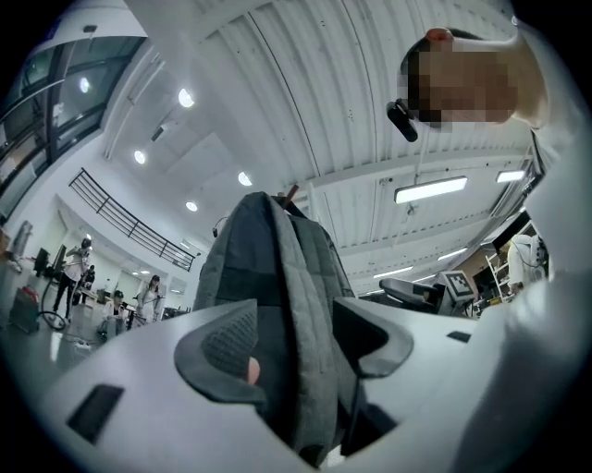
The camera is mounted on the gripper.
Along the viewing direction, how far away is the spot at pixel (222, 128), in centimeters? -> 90.8 cm
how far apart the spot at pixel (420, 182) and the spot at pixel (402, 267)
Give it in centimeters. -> 342.9 cm
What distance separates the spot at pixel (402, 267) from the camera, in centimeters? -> 377.1 cm
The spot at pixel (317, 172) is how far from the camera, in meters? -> 1.581 m
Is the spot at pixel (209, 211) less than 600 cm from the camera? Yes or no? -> yes
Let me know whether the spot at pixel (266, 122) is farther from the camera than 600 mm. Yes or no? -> yes
